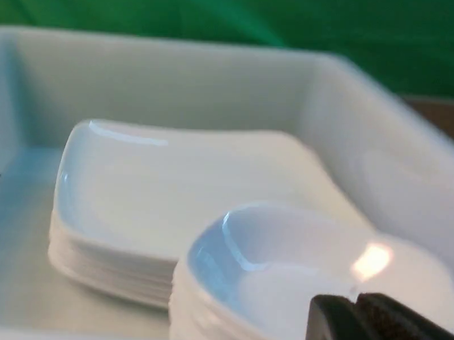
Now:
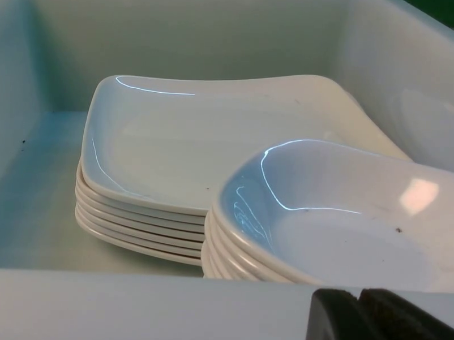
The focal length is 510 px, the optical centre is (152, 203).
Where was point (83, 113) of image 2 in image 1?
[59, 152]
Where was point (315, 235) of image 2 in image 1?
[274, 292]
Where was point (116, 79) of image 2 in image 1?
[91, 124]
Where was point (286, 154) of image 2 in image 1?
[248, 218]
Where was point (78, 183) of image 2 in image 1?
[53, 223]
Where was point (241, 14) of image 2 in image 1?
[215, 71]
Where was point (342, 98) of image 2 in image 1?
[304, 157]
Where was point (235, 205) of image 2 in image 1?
[201, 262]
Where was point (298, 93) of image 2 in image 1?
[264, 149]
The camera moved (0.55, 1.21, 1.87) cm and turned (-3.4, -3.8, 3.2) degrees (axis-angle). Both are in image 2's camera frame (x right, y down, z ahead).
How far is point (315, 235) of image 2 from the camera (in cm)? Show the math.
Match in image 1: (274, 292)
Lens distortion: small
Without the rotation = (274, 292) rotated by (3.4, 3.8, -3.2) degrees = (313, 255)
Disparity in y = 255 - 235 = 20 px
Pixels from centre = 255 - 203 = 52 px
Depth = (focal length × move down - pixels from centre × move ahead) / disparity = (510 × 1.21 - 52 × 1.87) / 20 = (617.1 - 97.24) / 20 = 519.86 / 20 = 26.0 cm
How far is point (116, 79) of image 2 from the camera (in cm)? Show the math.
Match in image 1: (91, 124)
Lens distortion: small
Without the rotation = (91, 124) rotated by (3.4, 3.8, -3.2) degrees = (119, 96)
Disparity in y = 96 - 79 = 17 px
Pixels from centre = 96 - 203 = -107 px
Depth = (focal length × move down - pixels from centre × move ahead) / disparity = (510 × 1.21 - (-107) × 1.87) / 17 = (617.1 - (-200.09)) / 17 = 817.19 / 17 = 48.1 cm
